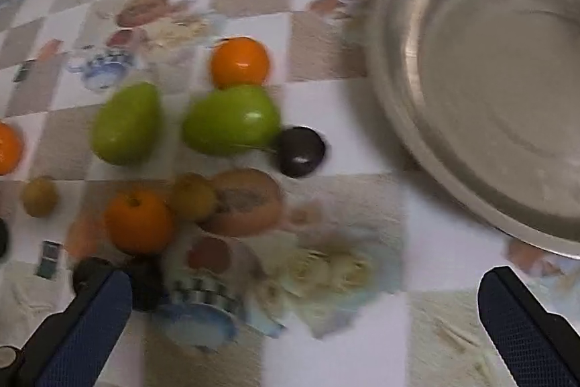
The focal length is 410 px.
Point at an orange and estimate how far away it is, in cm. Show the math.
Location: (238, 61)
Endpoints: (209, 64), (268, 59)
Size in pixels = √((268 − 209)² + (64 − 59)²) = 59 px
Actual size ≈ 3.4 cm
Distance = focal length × actual size ÷ size in pixels = 410 × 3.4 ÷ 59 = 23.6 cm
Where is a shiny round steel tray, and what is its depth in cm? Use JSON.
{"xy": [532, 67], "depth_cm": 21.7}
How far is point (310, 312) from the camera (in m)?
0.18
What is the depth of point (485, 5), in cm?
24.3
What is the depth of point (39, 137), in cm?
27.6
